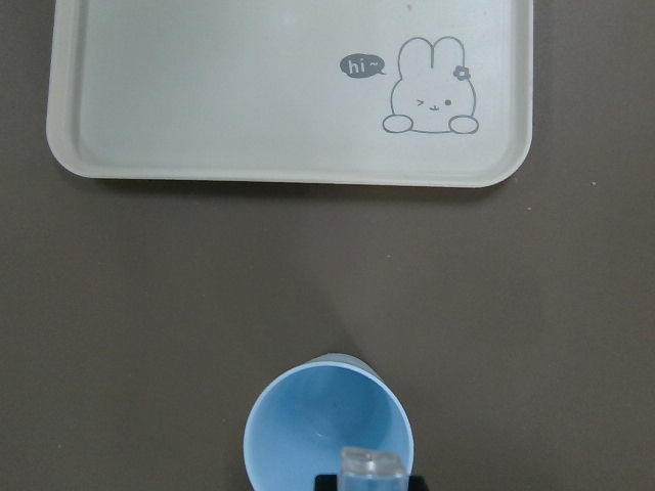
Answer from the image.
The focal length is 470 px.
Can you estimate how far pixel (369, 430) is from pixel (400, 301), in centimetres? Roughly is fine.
8 cm.
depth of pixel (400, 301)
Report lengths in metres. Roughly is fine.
0.30 m.
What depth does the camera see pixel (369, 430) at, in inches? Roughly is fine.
11 in.
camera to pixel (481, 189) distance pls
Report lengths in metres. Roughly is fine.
0.30 m.
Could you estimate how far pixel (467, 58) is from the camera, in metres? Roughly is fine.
0.30 m.
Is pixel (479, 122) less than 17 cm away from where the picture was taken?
Nope.
